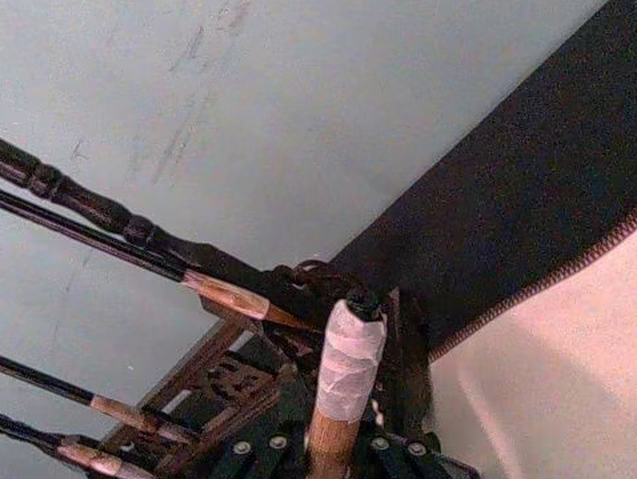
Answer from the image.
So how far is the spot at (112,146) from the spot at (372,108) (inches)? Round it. 8 in or so.
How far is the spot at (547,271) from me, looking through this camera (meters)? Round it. That's 0.24 m.
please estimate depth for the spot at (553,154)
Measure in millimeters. Close to 271 mm.
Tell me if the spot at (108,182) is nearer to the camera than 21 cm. No.
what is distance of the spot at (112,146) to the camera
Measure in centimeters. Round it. Approximately 38 cm.
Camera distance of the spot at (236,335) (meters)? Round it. I'd say 0.26 m.
